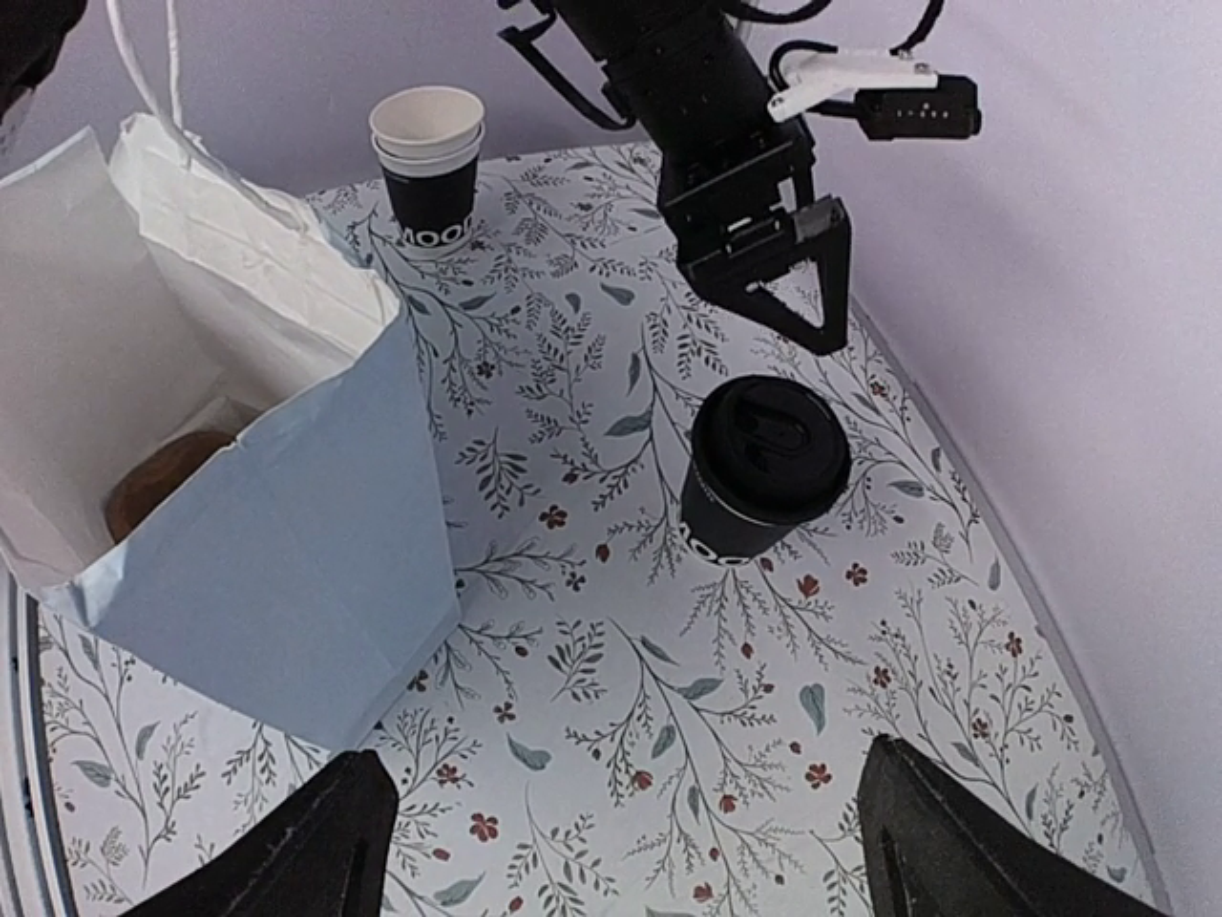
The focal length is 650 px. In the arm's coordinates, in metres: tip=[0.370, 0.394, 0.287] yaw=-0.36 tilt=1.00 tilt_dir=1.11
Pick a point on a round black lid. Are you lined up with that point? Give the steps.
Round black lid: at (770, 444)
Where the gripper would land if lowered straight down: (548, 807)
Offset right in the picture ~ 0.103 m
Offset up in the picture ~ 0.169 m
Picture right, in the arm's axes = (cos(yaw), sin(yaw)) = (cos(-0.36), sin(-0.36)) = (0.936, -0.352)
Picture up, in the arm's axes = (-sin(yaw), cos(yaw)) = (0.352, 0.936)
Move = offset right * picture right + offset up * picture up = 0.103 * (0.936, -0.352) + 0.169 * (0.352, 0.936) = (0.156, 0.122) m
Target = tip + move = (0.370, 0.394) + (0.156, 0.122) = (0.526, 0.516) m
Distance to move = sqrt(0.156**2 + 0.122**2) = 0.198 m
Lined up (within 0.02 m)? 0.198 >= 0.02, so no
